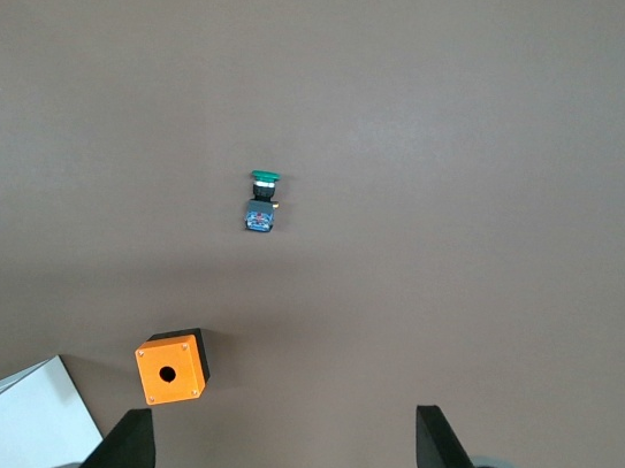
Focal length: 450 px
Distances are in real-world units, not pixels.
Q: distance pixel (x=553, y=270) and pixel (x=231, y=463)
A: 54.6cm
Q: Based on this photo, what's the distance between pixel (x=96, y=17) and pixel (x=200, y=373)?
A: 48.8cm
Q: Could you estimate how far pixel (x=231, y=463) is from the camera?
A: 65.4cm
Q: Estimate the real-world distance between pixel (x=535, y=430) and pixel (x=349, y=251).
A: 38.9cm
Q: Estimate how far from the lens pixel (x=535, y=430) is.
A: 64.3cm
